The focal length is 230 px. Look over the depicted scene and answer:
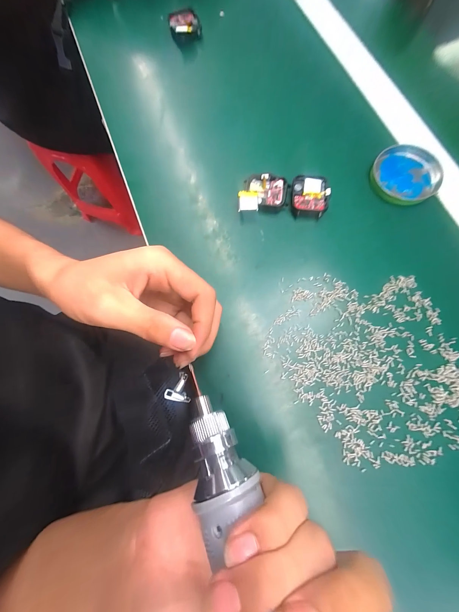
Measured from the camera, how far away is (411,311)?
0.213 m

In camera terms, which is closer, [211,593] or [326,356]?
[211,593]

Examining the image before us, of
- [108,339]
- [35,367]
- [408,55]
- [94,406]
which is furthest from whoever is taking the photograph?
[408,55]

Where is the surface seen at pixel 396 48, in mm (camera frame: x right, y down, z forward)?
(729, -1124, 1002)

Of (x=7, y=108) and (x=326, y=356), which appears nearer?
(x=326, y=356)

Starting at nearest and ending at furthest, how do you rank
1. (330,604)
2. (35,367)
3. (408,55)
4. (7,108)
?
(330,604), (35,367), (7,108), (408,55)

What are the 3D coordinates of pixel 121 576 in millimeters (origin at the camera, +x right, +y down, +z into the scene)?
(-54, 136, 115)

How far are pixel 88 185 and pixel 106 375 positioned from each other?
3.728ft

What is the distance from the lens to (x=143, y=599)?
0.332ft

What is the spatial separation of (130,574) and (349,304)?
0.233 m

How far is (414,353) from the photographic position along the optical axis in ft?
0.671

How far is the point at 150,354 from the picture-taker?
332 mm

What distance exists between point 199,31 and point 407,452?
51.5cm

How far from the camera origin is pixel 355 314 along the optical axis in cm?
21.4

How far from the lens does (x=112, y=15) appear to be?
1.087ft

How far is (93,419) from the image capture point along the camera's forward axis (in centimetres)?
29.2

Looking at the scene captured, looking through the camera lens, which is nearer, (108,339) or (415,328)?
(415,328)

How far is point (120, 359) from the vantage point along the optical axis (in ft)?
1.065

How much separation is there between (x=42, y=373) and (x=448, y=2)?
1660mm

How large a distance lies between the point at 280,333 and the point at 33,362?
27.4 centimetres

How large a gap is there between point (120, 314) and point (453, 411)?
27.3cm

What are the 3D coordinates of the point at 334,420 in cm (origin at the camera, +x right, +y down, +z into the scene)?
(9.0, 9.7, 19.5)

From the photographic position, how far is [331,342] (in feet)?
0.687
